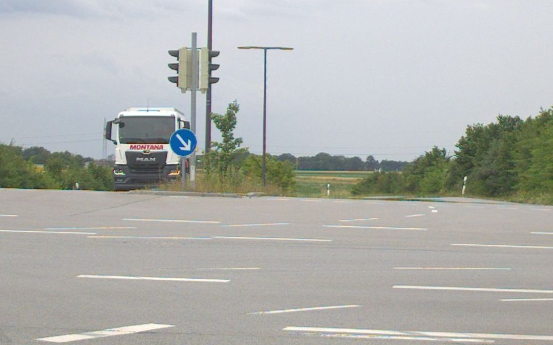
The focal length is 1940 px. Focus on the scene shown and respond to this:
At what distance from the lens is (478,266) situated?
20.4 m

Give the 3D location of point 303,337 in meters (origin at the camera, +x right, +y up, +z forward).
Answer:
(0.19, -1.16, 13.78)

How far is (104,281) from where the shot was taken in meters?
17.8

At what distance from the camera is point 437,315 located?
614 inches

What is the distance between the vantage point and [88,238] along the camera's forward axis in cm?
2354

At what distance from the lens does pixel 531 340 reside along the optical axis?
1389cm

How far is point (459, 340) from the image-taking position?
548 inches

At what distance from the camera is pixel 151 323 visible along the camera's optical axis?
567 inches

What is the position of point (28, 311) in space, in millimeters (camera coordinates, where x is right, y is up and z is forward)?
(-1908, -1062, 15024)

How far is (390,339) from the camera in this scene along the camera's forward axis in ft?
45.1

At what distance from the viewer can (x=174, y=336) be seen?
13675 millimetres

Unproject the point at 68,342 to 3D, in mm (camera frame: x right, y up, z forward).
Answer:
(-1401, -1140, 13170)
